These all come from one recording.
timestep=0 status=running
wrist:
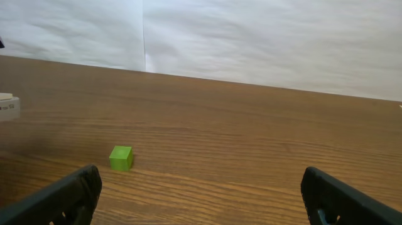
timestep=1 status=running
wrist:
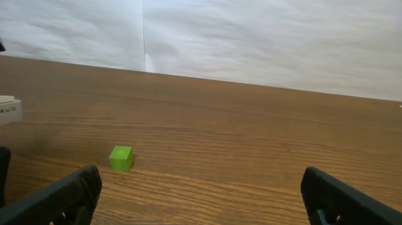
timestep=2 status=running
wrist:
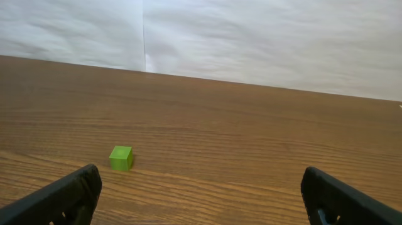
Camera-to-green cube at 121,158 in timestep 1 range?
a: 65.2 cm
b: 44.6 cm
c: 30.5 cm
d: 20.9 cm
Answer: c: 30.5 cm
